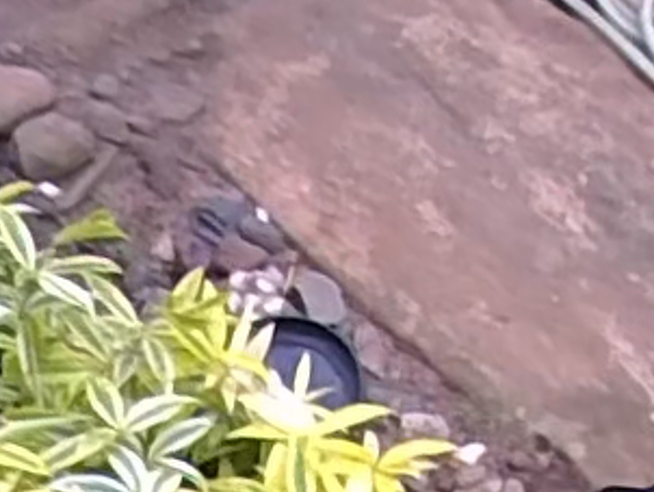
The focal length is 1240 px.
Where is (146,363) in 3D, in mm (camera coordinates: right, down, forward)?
(-195, 127, 1328)

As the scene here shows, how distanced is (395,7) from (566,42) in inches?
11.53

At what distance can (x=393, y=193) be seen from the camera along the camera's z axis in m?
1.851

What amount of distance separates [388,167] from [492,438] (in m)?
0.475

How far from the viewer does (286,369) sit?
5.073 feet

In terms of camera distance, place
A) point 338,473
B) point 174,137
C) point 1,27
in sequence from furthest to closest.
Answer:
1. point 1,27
2. point 174,137
3. point 338,473

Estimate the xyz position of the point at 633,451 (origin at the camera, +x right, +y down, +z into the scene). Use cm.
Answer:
(37.4, 25.6, 158.6)

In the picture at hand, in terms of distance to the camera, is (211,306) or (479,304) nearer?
(211,306)

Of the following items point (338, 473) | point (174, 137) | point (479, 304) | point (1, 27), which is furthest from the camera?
point (1, 27)

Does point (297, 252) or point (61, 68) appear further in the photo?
point (61, 68)

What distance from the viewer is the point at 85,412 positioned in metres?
1.238

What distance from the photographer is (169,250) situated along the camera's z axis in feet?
5.764

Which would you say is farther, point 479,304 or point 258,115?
point 258,115

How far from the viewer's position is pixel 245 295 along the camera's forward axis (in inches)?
65.49

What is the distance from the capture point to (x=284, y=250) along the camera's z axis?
179.2cm

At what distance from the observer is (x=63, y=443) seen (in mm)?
1215

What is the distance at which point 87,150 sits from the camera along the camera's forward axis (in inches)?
72.70

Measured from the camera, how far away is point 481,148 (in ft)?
6.279

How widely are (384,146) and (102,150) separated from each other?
0.424 meters

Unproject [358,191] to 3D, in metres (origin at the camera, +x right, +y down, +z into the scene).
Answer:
(0.043, -0.078, 1.839)

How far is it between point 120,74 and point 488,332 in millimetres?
725

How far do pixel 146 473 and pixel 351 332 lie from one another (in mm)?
515

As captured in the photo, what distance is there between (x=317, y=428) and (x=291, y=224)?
22.99 inches
